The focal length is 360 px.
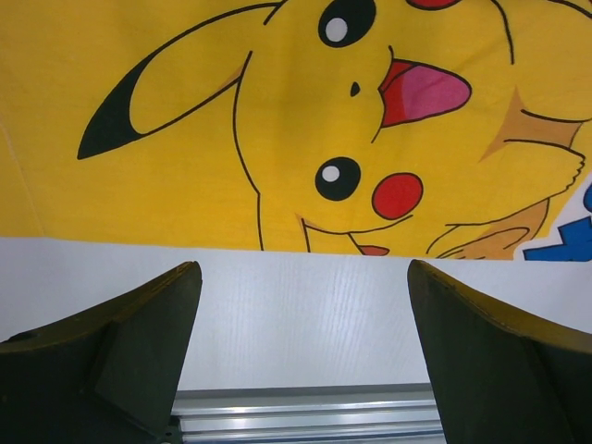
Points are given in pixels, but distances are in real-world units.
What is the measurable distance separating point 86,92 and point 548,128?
0.846 ft

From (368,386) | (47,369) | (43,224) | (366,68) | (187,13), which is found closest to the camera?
(47,369)

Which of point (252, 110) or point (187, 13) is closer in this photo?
point (187, 13)

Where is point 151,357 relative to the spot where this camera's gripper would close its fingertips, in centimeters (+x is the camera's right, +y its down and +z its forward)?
(-4.4, 1.9, -4.7)

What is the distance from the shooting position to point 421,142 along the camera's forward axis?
0.212m

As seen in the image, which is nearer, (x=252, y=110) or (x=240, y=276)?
(x=252, y=110)

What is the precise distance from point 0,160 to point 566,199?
1.148 feet

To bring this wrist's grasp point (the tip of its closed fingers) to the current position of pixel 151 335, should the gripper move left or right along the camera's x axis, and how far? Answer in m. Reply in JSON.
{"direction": "left", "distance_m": 0.043}

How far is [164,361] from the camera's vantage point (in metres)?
0.111

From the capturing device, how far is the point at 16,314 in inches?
10.07

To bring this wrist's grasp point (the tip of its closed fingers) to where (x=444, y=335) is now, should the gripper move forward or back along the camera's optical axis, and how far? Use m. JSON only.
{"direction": "back", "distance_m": 0.040}

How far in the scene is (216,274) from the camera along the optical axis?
0.833 feet

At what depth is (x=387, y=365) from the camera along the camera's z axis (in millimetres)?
336

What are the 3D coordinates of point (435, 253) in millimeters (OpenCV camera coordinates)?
(98, 23, 262)

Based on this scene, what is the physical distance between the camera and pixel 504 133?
213 millimetres

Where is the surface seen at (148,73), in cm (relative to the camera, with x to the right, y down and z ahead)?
(-7.5, -7.4, 17.7)

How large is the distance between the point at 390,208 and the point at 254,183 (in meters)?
0.089

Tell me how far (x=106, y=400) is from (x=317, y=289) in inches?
7.87

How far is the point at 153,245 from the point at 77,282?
6.4cm

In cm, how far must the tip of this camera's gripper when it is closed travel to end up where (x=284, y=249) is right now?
9.8

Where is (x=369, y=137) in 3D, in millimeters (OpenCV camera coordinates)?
(39, -49, 207)

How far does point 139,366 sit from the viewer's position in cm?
9.5

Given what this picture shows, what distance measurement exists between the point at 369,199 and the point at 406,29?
0.097 metres

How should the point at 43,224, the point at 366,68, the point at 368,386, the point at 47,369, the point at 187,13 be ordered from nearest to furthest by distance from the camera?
the point at 47,369
the point at 187,13
the point at 366,68
the point at 43,224
the point at 368,386

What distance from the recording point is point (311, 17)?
0.170 m

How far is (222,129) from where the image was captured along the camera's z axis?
19.6 centimetres

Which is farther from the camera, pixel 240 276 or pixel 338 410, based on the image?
pixel 338 410
